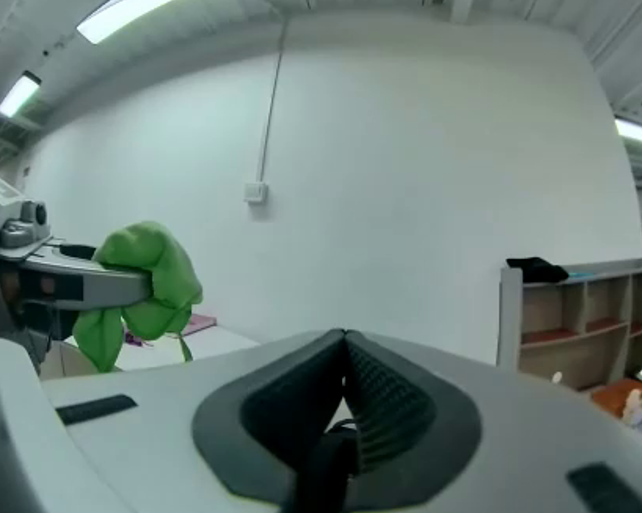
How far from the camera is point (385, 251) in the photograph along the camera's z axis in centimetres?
85.3

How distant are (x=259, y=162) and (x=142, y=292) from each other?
36.57 inches

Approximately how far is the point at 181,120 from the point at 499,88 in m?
1.669

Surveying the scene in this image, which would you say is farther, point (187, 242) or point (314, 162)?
point (187, 242)

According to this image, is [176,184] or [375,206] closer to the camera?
[375,206]

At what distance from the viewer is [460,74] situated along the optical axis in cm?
78.9

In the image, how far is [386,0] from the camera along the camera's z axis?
2.811 ft

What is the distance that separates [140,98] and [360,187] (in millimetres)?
1646

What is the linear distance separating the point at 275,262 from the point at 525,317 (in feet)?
3.306

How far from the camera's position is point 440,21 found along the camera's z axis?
0.807m

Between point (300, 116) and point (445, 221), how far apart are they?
2.509ft

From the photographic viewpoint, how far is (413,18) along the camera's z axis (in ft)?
2.757

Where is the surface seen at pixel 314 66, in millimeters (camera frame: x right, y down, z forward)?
(-50, -925, 941)

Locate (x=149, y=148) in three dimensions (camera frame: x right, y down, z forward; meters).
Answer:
(-1.010, -0.587, 1.138)

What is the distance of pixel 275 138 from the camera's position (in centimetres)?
96.3

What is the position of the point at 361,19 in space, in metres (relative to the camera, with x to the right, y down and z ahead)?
(0.197, -1.292, 0.902)

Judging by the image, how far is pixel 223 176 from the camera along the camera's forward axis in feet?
3.316

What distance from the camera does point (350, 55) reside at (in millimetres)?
905

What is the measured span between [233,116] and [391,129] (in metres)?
0.773

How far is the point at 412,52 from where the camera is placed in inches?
33.06

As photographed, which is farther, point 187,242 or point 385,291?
point 187,242
